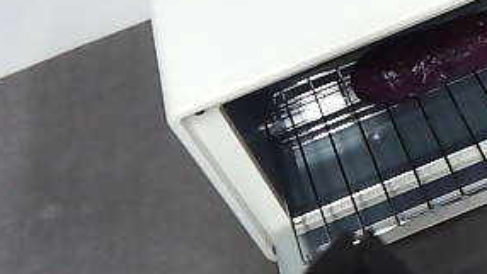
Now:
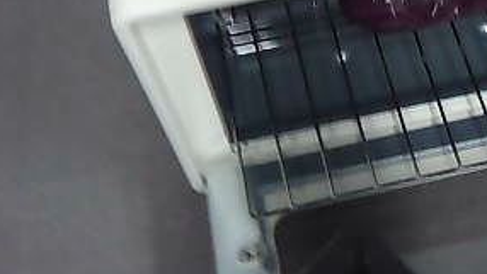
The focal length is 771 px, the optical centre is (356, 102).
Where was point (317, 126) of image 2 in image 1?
[351, 194]
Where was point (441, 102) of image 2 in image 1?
[448, 157]
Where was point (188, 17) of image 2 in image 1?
[225, 107]
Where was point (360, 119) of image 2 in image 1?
[384, 183]
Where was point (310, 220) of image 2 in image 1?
hidden
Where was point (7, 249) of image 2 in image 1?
out of view
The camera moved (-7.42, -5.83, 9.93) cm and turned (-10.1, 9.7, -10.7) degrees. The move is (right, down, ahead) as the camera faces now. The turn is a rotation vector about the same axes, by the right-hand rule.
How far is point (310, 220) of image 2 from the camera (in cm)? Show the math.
Same point in image 1: hidden, so can't triangulate
Depth by eye ≈ 48.6 cm
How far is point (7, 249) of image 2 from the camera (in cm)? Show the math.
Same point in image 1: out of view, so can't triangulate
Depth by eye ≈ 48.0 cm
